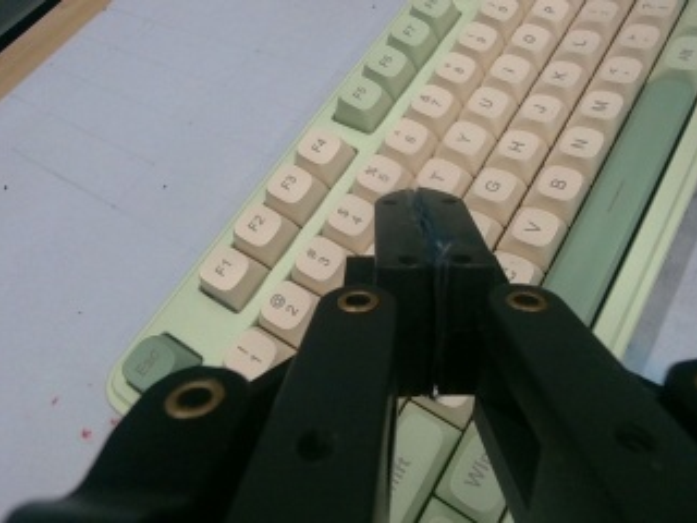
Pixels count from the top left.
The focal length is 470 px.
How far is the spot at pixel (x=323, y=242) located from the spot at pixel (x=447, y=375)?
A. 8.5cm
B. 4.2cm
A.

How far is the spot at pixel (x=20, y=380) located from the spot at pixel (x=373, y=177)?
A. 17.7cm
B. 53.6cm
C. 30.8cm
A.

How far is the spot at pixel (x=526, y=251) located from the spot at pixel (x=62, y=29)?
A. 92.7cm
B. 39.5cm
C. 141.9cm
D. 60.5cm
B.

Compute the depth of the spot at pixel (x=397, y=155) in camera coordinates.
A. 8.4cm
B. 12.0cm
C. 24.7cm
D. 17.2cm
D.

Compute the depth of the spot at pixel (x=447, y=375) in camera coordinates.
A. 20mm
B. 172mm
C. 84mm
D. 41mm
C.

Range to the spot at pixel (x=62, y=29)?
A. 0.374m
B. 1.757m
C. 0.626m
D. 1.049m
A.

